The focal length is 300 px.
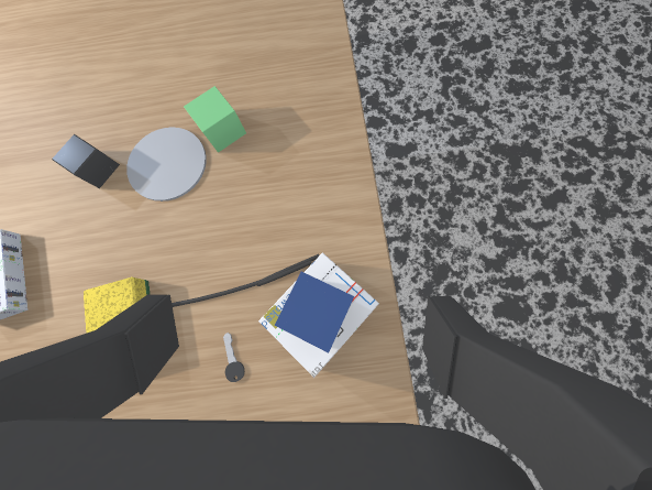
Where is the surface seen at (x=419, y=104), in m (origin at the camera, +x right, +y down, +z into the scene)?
(0.444, -0.671, 1.449)

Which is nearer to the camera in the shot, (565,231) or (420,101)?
(565,231)

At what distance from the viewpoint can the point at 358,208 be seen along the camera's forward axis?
1.164 feet

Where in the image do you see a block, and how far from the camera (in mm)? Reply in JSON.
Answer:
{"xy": [315, 312], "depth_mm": 236}

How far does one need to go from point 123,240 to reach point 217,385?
20.4 centimetres

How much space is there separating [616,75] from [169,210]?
6.612 feet

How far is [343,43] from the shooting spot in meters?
0.412

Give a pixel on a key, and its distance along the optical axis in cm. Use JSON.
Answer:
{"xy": [233, 365], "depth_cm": 31.8}

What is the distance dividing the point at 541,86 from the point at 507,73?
16.6cm

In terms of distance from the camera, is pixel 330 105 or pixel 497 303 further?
pixel 497 303

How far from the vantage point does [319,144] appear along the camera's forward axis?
37.8 cm

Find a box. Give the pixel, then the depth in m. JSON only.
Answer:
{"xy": [350, 324], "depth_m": 0.278}

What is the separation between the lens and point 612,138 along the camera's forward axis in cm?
135.1

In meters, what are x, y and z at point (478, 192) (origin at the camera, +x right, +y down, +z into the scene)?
(0.665, -0.231, 1.327)

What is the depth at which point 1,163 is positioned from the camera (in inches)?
15.68

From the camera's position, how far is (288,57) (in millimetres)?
412

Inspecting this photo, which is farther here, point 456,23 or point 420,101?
point 456,23

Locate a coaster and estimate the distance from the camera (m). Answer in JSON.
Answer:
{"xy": [166, 164], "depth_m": 0.379}

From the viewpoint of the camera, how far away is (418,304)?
1.229 m

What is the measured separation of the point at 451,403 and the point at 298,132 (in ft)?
3.823

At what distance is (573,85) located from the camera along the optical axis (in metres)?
1.425
